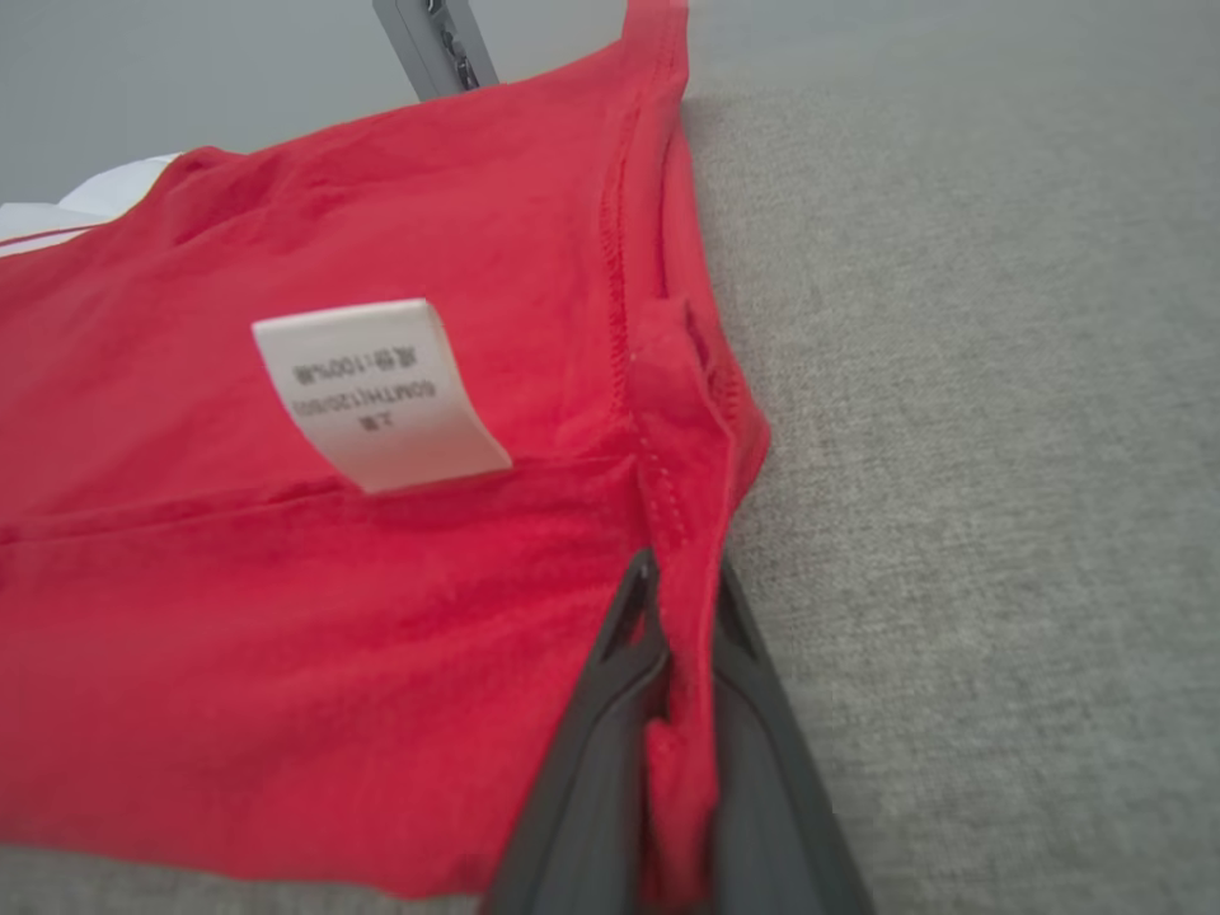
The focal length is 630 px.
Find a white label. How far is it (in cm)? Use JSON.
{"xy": [361, 360], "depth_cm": 8.4}
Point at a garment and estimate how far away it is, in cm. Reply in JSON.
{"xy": [220, 662], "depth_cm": 9.7}
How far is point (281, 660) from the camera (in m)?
0.096
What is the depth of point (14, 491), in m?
0.140
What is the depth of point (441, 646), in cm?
9.3
